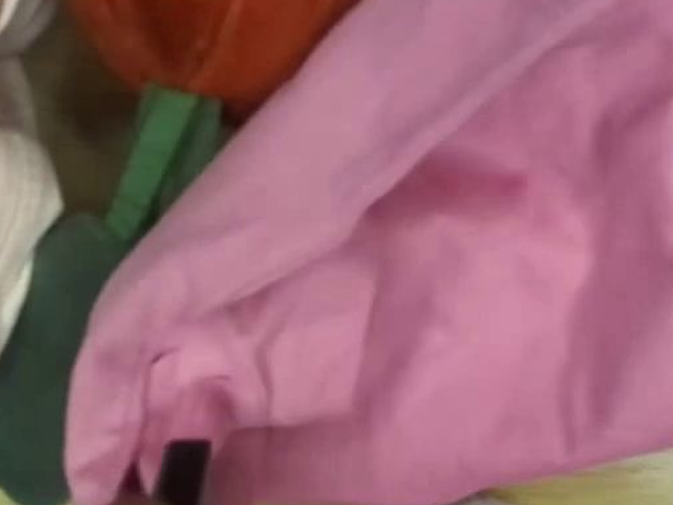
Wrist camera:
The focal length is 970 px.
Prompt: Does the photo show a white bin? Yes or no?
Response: no

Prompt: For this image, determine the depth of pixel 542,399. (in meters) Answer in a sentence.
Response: The camera is separated from pixel 542,399 by 0.267 meters.

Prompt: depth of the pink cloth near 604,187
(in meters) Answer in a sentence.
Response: The image puts the pink cloth near 604,187 at a depth of 0.264 meters.

